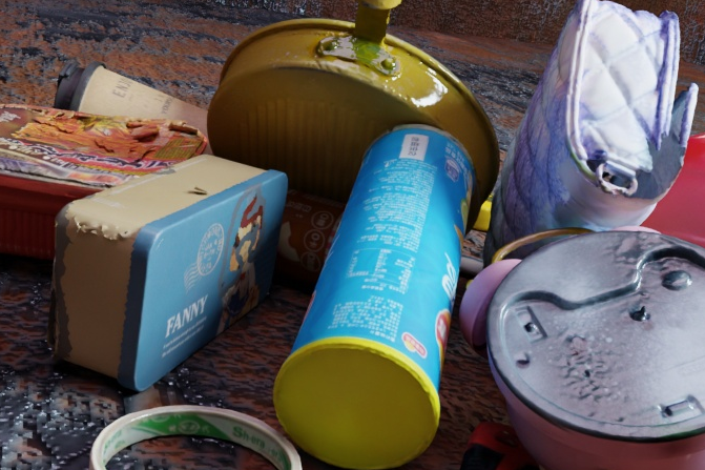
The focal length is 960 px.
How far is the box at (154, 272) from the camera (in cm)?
51.8
